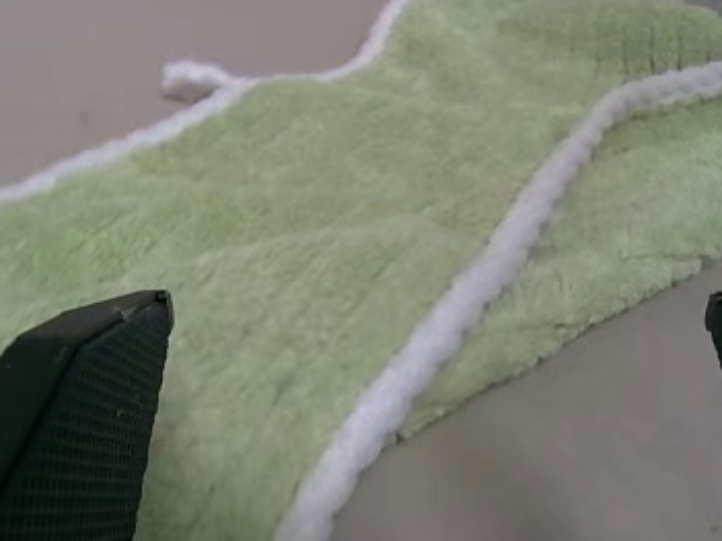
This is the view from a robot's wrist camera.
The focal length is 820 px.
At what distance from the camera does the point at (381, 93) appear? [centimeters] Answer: The camera is 26.8 cm from the point at (381, 93).
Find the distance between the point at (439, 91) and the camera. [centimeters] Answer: Close to 28.4 cm.
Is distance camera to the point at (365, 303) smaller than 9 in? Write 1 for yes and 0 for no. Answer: 1
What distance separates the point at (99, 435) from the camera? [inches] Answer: Around 3.1 in.
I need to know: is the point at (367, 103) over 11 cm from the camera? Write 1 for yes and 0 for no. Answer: 1
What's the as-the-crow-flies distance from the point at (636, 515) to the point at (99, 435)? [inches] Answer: Estimated: 4.6 in.
